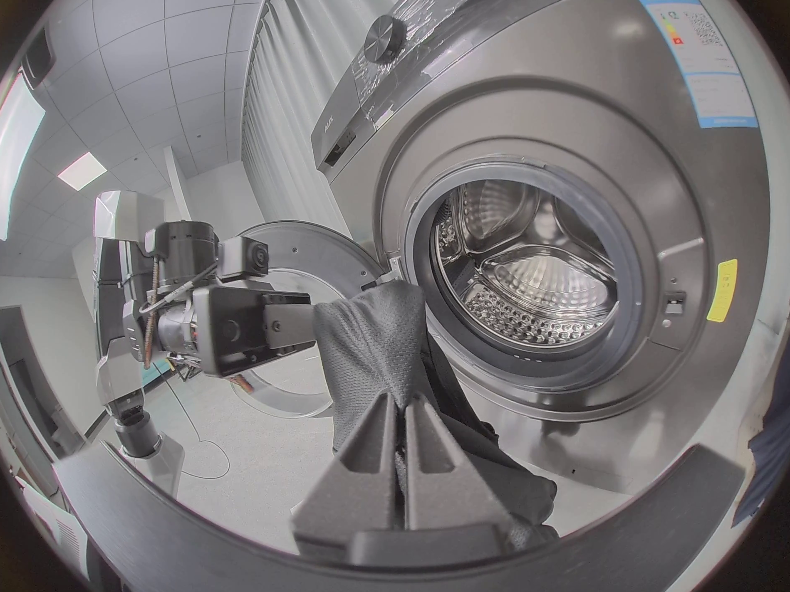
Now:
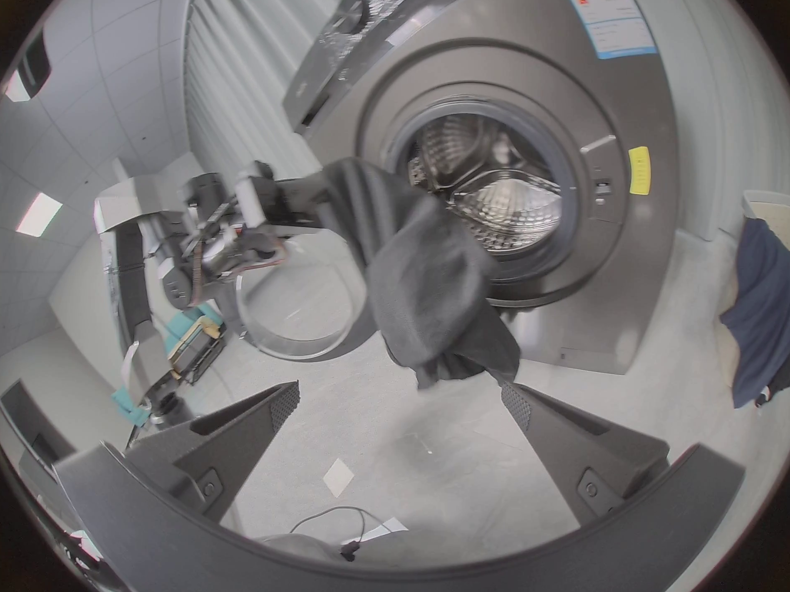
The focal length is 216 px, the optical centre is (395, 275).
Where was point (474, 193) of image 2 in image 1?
[506, 265]
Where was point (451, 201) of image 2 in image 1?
[479, 269]
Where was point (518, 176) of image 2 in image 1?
[559, 255]
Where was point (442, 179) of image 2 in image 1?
[473, 243]
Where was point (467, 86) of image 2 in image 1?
[519, 143]
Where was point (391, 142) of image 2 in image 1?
[416, 202]
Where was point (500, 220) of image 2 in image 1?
[530, 297]
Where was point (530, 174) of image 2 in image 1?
[572, 253]
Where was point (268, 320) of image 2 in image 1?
hidden
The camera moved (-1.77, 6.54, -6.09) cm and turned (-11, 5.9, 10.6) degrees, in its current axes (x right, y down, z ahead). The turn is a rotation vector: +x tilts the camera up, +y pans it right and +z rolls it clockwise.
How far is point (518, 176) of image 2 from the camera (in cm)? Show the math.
Same point in image 1: (559, 255)
Lens distortion: too large to triangulate
Estimated depth ≈ 49.4 cm
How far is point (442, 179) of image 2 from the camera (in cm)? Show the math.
Same point in image 1: (473, 243)
Lens distortion: small
Without the rotation = (473, 243) rotated by (11, -5.9, -10.6) degrees = (441, 188)
Parallax in y = 188 - 179 = 9 px, too small to triangulate
Estimated depth ≈ 64.8 cm
